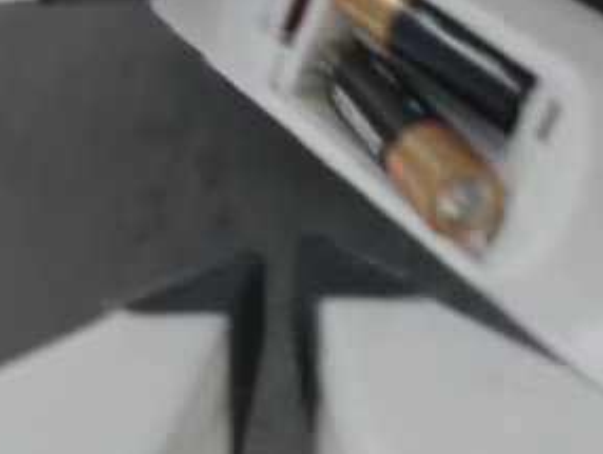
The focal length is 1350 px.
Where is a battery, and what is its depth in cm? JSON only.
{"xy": [448, 180], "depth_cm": 21.7}
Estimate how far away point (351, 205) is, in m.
0.277
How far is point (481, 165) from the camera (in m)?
0.220
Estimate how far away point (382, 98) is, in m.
0.237
